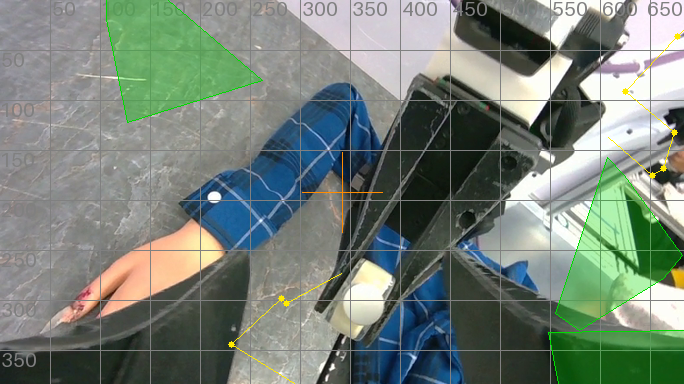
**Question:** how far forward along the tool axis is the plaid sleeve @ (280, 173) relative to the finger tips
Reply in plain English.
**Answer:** Along the tool axis, the plaid sleeve @ (280, 173) sits beyond the tool tip by 0.228 m.

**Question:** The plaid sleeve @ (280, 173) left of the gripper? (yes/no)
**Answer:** yes

